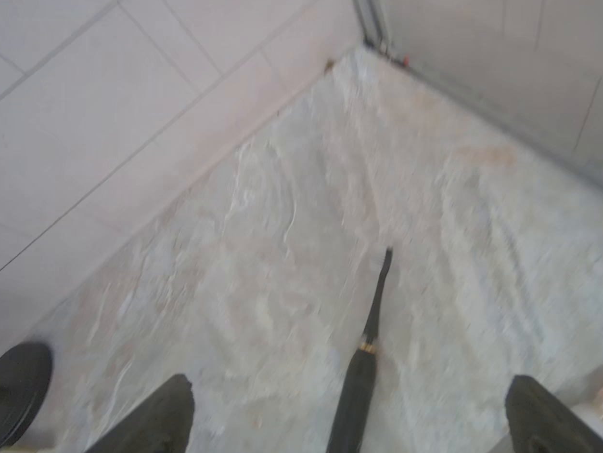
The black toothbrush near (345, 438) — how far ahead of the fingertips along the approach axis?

Approx. 7.8 centimeters.

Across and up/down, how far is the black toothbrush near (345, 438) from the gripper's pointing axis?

0.4 centimeters left / 16.1 centimeters down.

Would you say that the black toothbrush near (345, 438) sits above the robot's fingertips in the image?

No.

